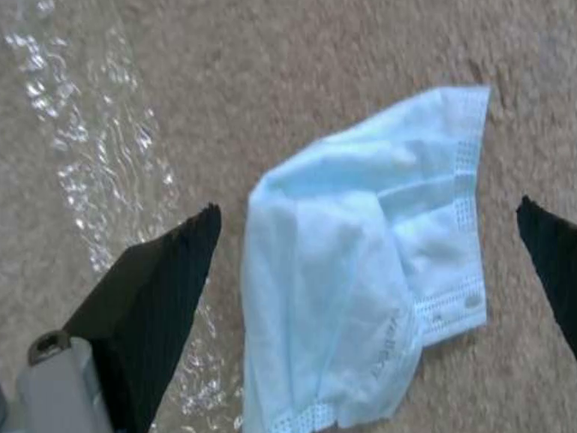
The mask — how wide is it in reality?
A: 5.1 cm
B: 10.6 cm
B

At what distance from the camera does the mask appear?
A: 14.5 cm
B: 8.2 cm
A

